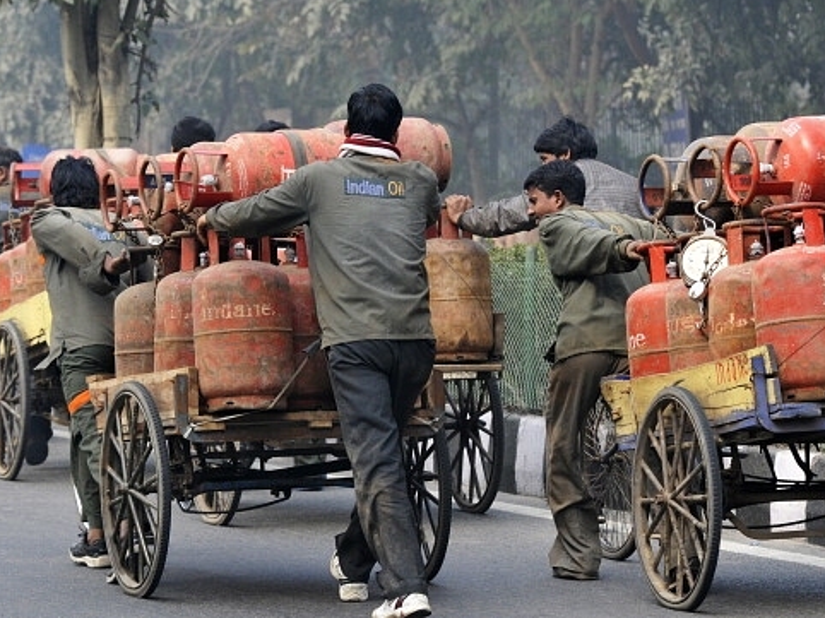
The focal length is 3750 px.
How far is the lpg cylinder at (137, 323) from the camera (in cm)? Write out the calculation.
Opposite edges: (136, 284), (133, 375)
True span ≈ 38.3 cm
Span in the image = sqrt((136 - 133)^2 + (375 - 284)^2) = 91 px
Depth = focal length * true span / span in the image = 3750 * 38.3 / 91 = 1578.3 cm
